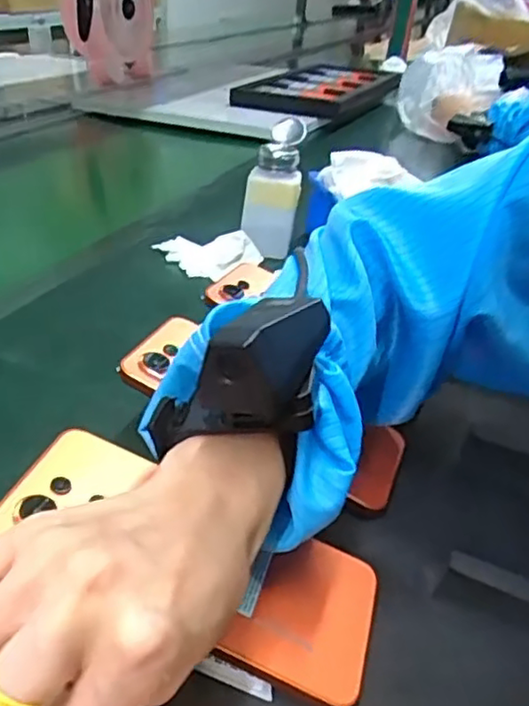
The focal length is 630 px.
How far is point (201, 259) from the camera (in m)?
0.623
